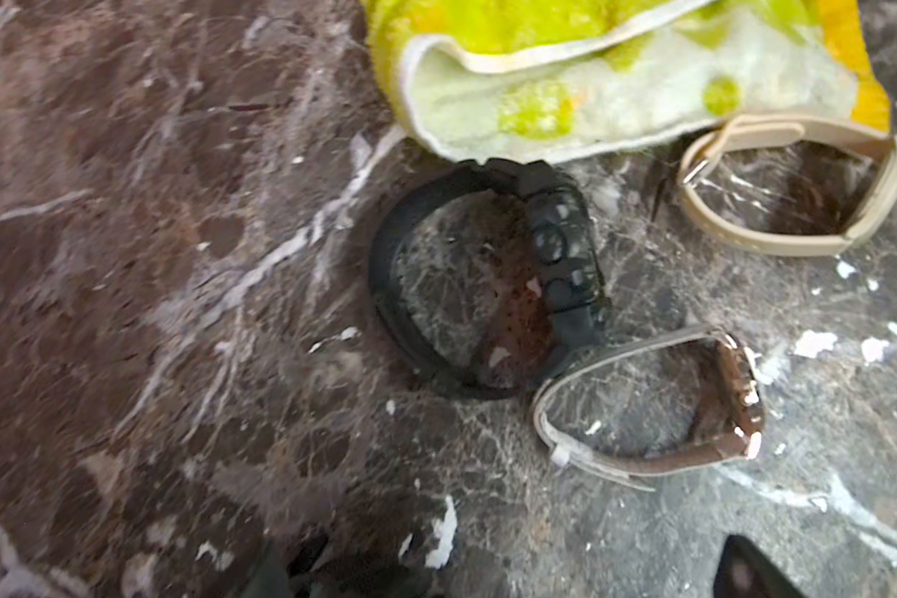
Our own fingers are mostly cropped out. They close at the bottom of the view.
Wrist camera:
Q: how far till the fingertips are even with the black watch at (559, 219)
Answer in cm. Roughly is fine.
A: 9 cm
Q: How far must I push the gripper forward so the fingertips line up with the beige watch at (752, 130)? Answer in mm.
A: 136 mm
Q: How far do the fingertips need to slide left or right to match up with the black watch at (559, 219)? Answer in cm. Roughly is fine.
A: Right 2 cm
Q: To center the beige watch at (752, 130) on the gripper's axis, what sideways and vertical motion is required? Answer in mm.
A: Right 91 mm, up 28 mm
